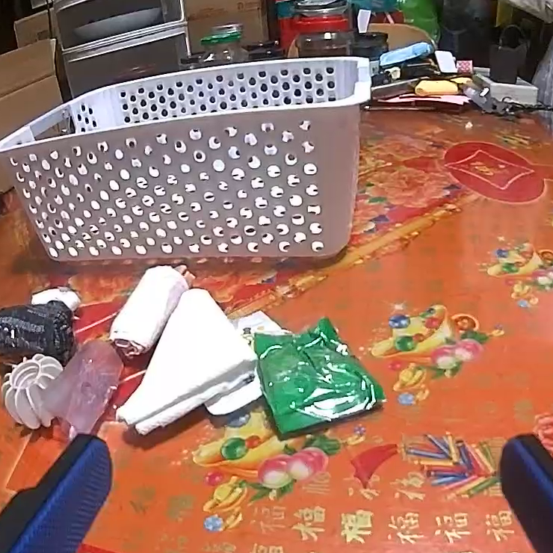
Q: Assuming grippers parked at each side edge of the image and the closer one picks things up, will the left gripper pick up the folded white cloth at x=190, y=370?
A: Yes.
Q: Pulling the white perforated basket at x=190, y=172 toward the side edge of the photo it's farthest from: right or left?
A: Right.
